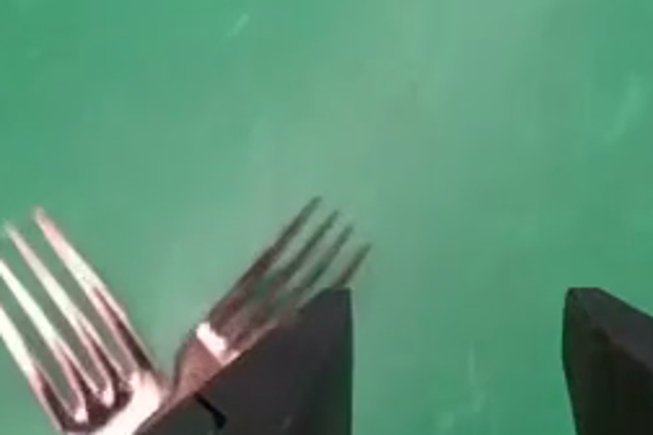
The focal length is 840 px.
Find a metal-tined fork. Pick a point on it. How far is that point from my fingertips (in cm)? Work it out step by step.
Where the fingertips would meet: pixel (461, 328), depth ≈ 11.0 cm
Metal-tined fork: pixel (107, 397), depth ≈ 19.8 cm
Forward = object depth − fingertip depth = 19.8 − 11.0 = 8.8 cm
Right of the fingertips ≈ -7.6 cm
Down from the fingertips ≈ 3.2 cm
Straight-line distance = √(forward² + right² + down²) = √(8.8² + (-7.6)² + 3.2²) = 12.1 cm
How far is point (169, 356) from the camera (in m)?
0.20
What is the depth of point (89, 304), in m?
0.21
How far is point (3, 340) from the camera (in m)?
0.20
